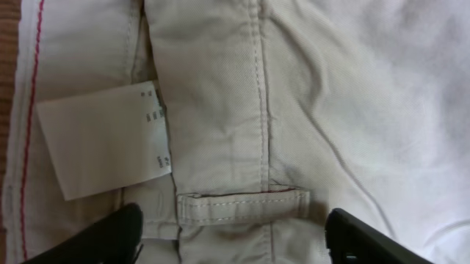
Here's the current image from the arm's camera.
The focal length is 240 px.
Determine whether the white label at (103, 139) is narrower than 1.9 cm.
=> no
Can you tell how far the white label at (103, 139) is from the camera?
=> It's about 8.9 cm away.
